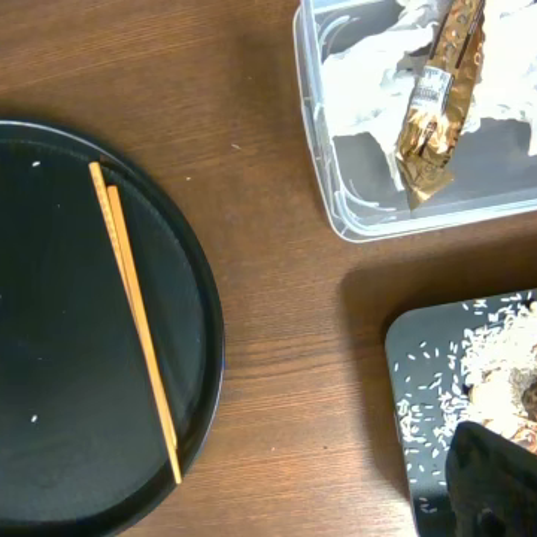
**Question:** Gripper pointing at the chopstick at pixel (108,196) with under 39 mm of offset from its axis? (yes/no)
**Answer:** no

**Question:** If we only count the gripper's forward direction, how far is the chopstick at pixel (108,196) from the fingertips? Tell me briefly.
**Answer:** 304 mm or so.

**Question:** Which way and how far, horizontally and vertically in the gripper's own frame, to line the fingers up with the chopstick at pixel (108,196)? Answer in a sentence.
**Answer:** Go 88 mm left and 38 mm down.

